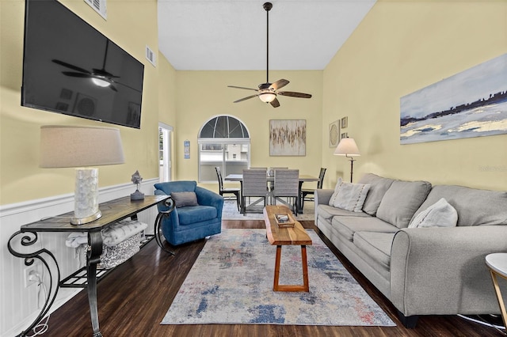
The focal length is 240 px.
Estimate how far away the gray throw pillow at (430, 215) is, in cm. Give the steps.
Edges: (410, 222), (457, 220)
Actual size ≈ 38.6 cm
Size in the image = √((457 − 410)² + (222 − 220)²) = 47 px
Depth = focal length × actual size ÷ size in the image = 240 × 38.6 ÷ 47 = 197.1 cm
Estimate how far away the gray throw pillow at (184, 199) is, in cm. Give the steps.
Edges: (172, 200), (197, 198)
Actual size ≈ 35.3 cm
Size in the image = √((197 − 172)² + (200 − 198)²) = 25 px
Depth = focal length × actual size ÷ size in the image = 240 × 35.3 ÷ 25 = 338.9 cm
